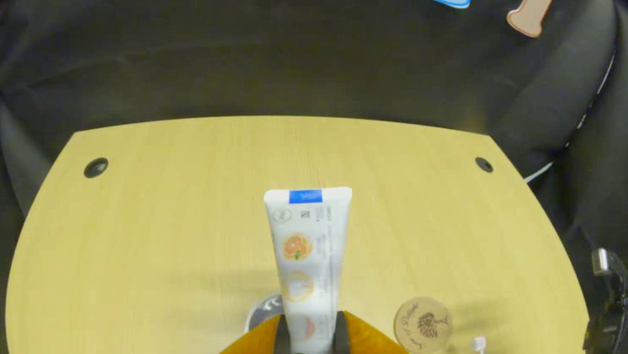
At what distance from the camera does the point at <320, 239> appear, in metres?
Maybe 0.10 m.
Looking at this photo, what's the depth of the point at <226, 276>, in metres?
The point at <226, 276> sits about 0.29 m away.
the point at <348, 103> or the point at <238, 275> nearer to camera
The point at <238, 275>, by the look of it.
